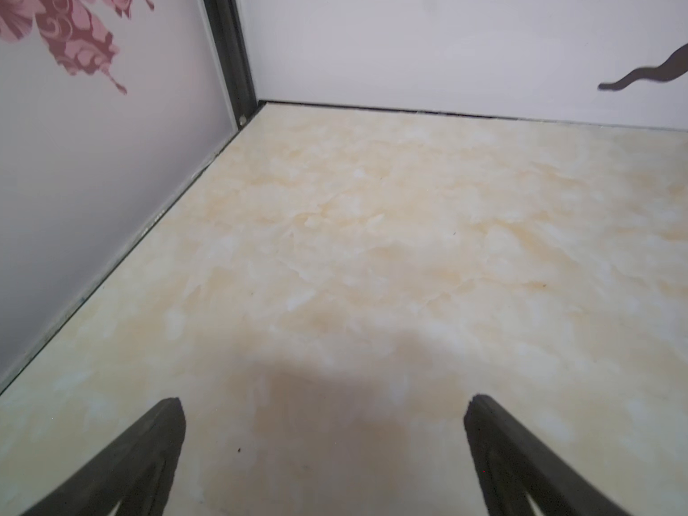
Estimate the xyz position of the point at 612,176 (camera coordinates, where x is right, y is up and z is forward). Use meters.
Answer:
(0.248, 0.071, 0.293)

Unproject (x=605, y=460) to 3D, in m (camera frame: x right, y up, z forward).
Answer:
(0.123, -0.090, 0.155)

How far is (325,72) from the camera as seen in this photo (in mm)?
410

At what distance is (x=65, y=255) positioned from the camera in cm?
25.1

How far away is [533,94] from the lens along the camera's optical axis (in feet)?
1.245

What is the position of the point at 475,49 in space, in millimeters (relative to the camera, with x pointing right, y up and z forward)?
(156, 234, 361)

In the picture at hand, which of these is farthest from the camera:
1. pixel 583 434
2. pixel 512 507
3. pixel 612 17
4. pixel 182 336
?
pixel 612 17

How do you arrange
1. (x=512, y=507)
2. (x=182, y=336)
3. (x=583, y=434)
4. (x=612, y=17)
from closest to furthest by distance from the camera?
(x=512, y=507) → (x=583, y=434) → (x=182, y=336) → (x=612, y=17)

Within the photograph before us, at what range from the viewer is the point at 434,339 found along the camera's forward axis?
0.636ft

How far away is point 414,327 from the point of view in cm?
19.9

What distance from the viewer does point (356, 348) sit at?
190mm

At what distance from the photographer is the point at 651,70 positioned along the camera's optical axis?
1.128 feet

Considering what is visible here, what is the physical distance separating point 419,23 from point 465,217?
24.8cm

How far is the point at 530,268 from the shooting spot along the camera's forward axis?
0.227 metres

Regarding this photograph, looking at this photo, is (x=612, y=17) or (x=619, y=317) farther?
(x=612, y=17)

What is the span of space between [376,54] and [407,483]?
1.379ft

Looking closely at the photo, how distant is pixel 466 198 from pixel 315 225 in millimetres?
138

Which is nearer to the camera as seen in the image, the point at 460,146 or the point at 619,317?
the point at 619,317

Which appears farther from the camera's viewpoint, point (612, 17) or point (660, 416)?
point (612, 17)

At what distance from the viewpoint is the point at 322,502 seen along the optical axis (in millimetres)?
144

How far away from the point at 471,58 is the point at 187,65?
34.9 centimetres

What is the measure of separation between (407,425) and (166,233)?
0.237 m

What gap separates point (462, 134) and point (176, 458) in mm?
370
